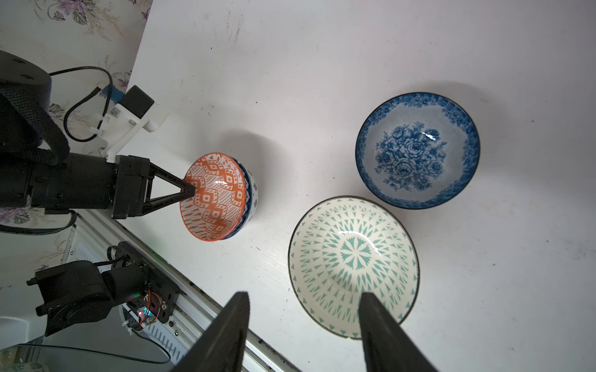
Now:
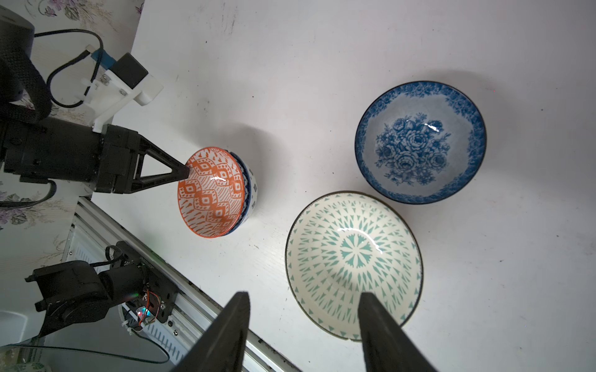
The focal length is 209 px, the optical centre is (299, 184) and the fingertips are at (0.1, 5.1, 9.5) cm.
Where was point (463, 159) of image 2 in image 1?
[459, 167]
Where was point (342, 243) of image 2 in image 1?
[342, 246]
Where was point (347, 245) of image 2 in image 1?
[347, 248]
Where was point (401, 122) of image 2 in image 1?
[400, 130]
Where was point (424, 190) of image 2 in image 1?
[421, 196]
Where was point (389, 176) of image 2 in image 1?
[387, 181]
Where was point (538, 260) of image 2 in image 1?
[529, 263]
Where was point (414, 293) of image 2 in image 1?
[411, 294]
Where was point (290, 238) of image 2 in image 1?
[293, 240]
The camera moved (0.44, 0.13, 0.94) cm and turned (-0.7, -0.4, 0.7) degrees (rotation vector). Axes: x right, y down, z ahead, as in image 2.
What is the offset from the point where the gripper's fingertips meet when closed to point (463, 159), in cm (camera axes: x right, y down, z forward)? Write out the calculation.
In image 1: (459, 167)
Lens distortion: small
With the camera's turn undone = (459, 167) rotated by (0.7, 0.4, -0.7) degrees = (461, 162)
Shift in y = 162 - 159 = 3 px, too small to triangulate
Depth ≈ 20.8 cm
Right of the camera ≈ 16.4 cm
Down from the camera ≈ -2.3 cm
Offset = (right, down, depth) - fingertips = (16.4, -2.3, 20.8) - (0.1, 5.1, 9.5) = (16.3, -7.4, 11.3) cm
Between the fingers? no
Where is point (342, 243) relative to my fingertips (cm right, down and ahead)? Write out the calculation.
In image 1: (342, 246)
Lens distortion: small
With the camera's turn undone = (342, 246) rotated by (0.7, 0.4, -0.7) degrees = (344, 243)
Shift in x = 344 - 342 = 2 px, too small to triangulate
Depth ≈ 22.9 cm
Right of the camera ≈ 4.7 cm
Down from the camera ≈ 6.0 cm
Offset = (right, down, depth) - fingertips = (4.7, 6.0, 22.9) - (0.1, 5.1, 9.5) = (4.6, 0.9, 13.4) cm
Between the fingers? no
